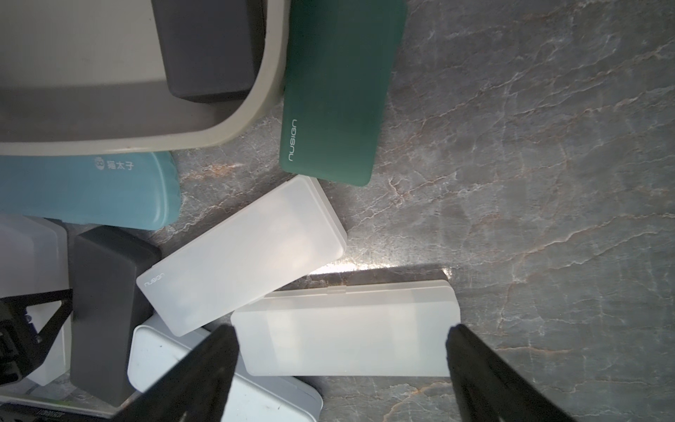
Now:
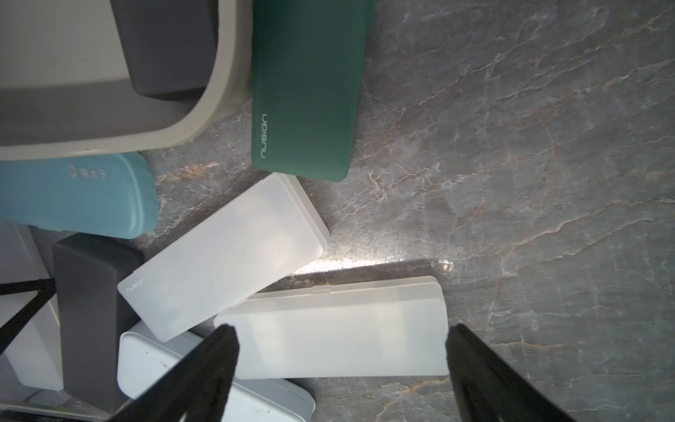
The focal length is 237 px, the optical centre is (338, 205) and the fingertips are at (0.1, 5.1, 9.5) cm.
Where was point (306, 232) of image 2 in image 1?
[327, 233]
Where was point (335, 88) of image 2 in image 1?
[364, 97]
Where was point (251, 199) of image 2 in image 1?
[274, 200]
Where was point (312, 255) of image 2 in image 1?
[331, 255]
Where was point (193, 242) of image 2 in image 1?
[215, 240]
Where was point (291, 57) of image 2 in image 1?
[323, 66]
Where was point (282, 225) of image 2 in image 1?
[302, 226]
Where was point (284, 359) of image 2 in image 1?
[297, 357]
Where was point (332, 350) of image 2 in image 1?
[345, 349]
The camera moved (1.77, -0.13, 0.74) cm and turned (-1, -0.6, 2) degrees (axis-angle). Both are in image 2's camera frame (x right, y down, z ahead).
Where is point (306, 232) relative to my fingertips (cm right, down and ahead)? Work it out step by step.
Same point in image 1: (327, 233)
Lens distortion: small
With the camera's turn undone = (327, 233) rotated by (1, 0.6, -2) degrees = (330, 229)
Shift in x = 330 − 306 = 24 px
Pixels from centre = 330 − 338 = -8 px
Depth = (focal length × move right − pixels from centre × move ahead) / shift = (237 × 1.77 − (-8) × 0.74) / 24 = (419.49 − (-5.92)) / 24 = 425.41 / 24 = 17.7 cm
Right of the camera = (x − centre x) × depth / focal length = (306 − 338) × 17.7 / 237 = -2.4 cm
Down from the camera = (y − centre y) × depth / focal length = (232 − 205) × 17.7 / 237 = 2.0 cm
From the fingertips = (right, down, depth) − fingertips = (-2.4, 2.0, 17.7) − (0.1, 5.1, 9.5) = (-2.5, -3.1, 8.2) cm
Between the fingers? no
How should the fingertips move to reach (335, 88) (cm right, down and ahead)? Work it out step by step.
Same point in image 1: (364, 97)
Lens distortion: small
With the camera's turn undone = (364, 97) rotated by (1, 0.6, -2) degrees = (363, 91)
Shift in x = 363 − 335 = 28 px
Pixels from centre = 363 − 338 = 25 px
Depth = (focal length × move right − pixels from centre × move ahead) / shift = (237 × 1.77 − 25 × 0.74) / 28 = (419.49 − 18.5) / 28 = 400.99 / 28 = 14.3 cm
Right of the camera ≈ -0.2 cm
Down from the camera ≈ -6.6 cm
From the fingertips = (right, down, depth) − fingertips = (-0.2, -6.6, 14.3) − (0.1, 5.1, 9.5) = (-0.3, -11.7, 4.8) cm
Between the fingers? no
